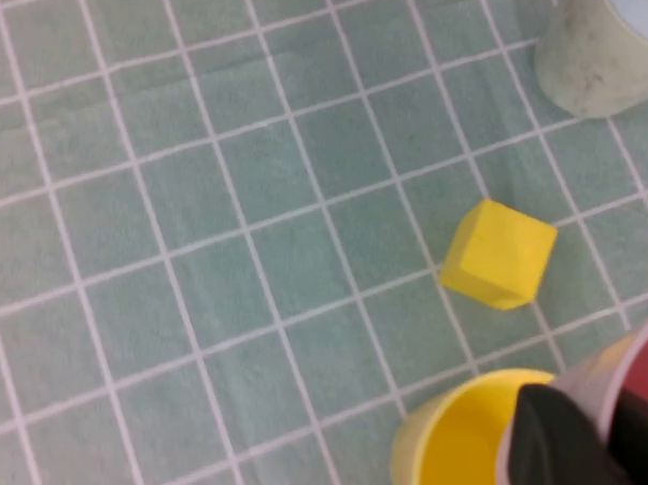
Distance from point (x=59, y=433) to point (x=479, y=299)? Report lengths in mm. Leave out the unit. 205
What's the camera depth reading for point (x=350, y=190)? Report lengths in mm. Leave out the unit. 331
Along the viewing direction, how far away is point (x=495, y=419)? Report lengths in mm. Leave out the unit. 297
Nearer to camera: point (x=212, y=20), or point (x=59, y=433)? point (x=59, y=433)
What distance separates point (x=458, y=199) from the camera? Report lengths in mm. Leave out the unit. 337
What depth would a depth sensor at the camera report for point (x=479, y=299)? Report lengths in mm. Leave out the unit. 322
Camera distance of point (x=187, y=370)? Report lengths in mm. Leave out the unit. 299
